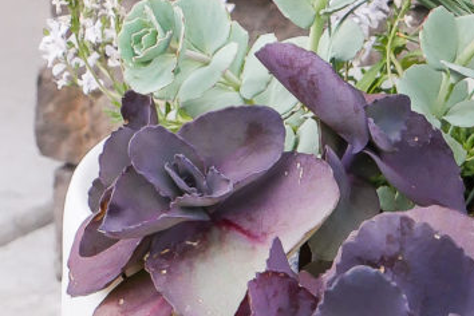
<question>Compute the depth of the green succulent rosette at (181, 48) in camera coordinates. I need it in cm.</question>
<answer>~107 centimeters</answer>
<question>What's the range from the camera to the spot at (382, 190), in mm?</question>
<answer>~1092 millimeters</answer>
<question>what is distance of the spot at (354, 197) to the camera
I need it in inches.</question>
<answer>~42 inches</answer>
